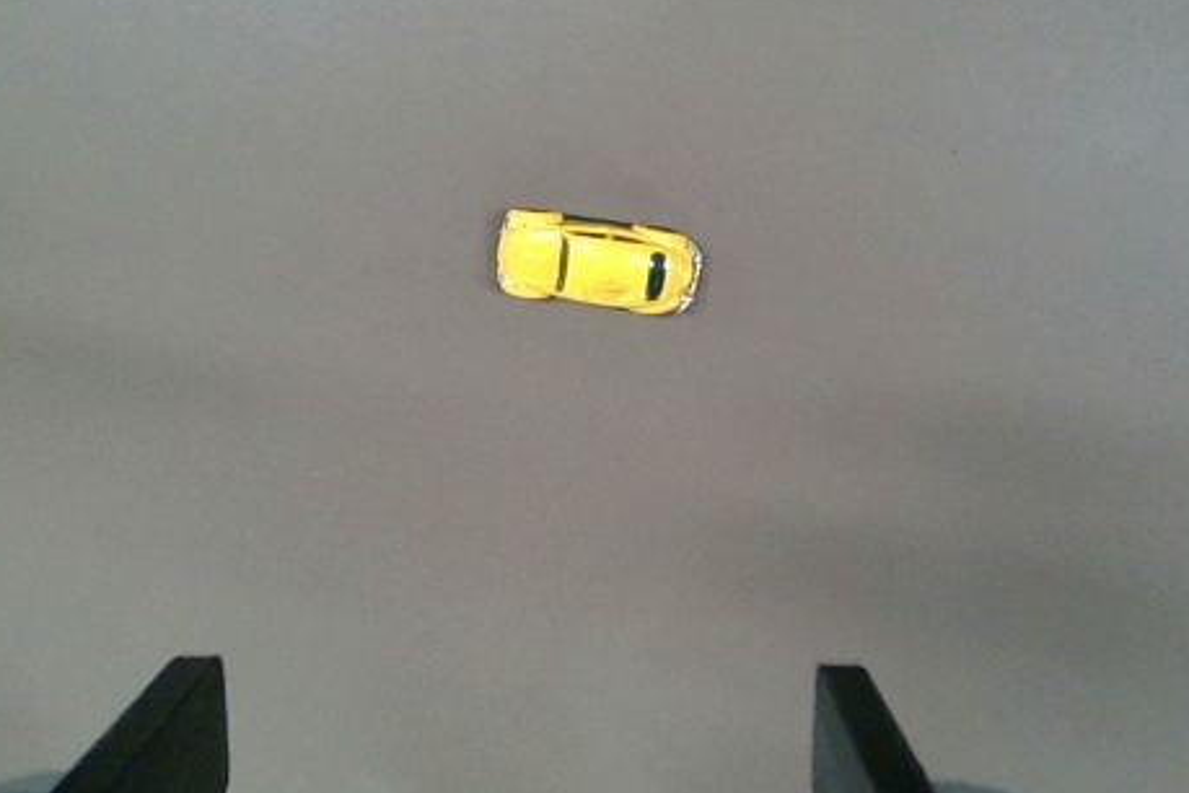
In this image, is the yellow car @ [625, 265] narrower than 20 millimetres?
Nope
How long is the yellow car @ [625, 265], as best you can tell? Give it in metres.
About 0.107 metres.
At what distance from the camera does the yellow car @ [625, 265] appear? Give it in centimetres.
Around 52.3 centimetres.
